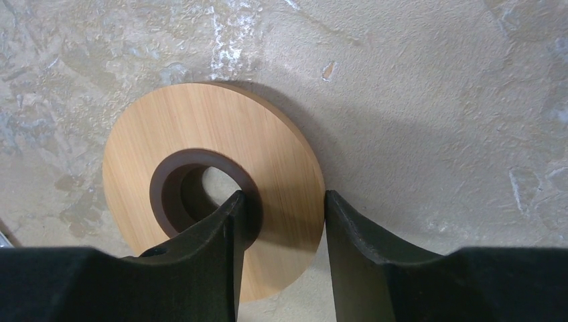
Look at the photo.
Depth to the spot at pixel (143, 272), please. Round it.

5 cm

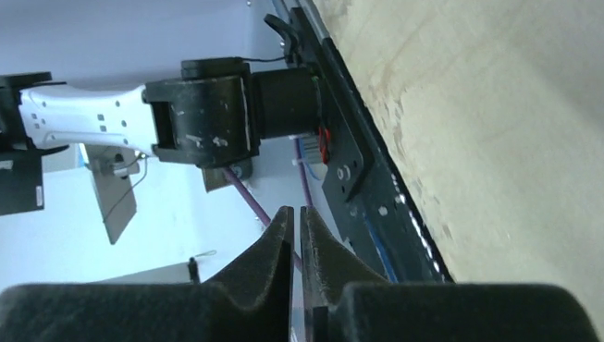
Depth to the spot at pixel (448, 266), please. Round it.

25 cm

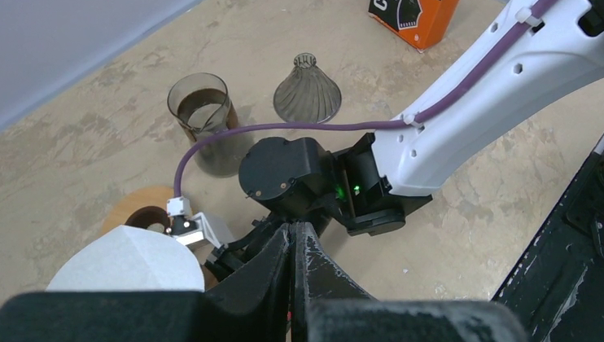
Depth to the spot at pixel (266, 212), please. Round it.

48 cm

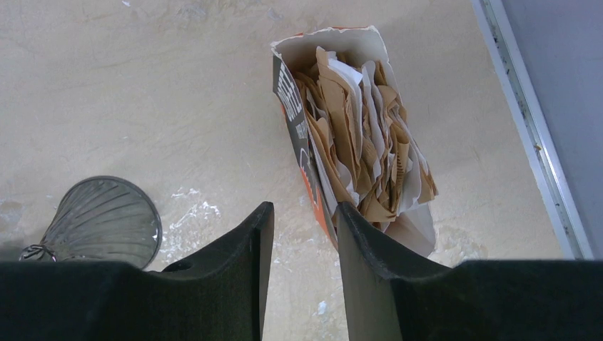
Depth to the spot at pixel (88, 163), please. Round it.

31 cm

